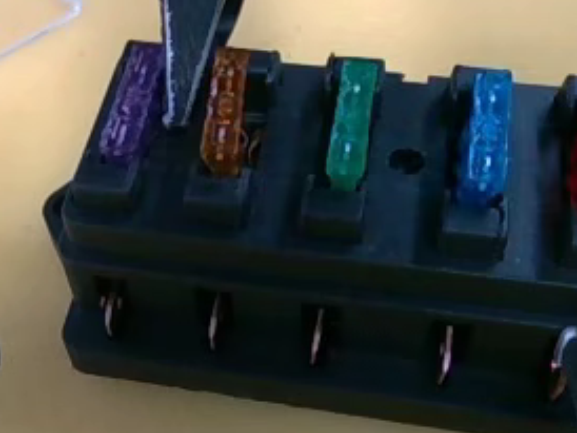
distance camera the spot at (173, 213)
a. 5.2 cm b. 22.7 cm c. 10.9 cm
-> c.
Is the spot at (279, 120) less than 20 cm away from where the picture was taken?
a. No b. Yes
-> b.
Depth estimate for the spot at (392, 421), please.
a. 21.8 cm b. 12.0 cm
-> b.
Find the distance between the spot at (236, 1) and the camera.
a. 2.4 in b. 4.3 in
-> b.
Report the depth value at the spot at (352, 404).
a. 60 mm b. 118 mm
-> b.
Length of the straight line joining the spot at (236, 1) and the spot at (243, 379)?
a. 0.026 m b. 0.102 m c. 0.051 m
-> c.
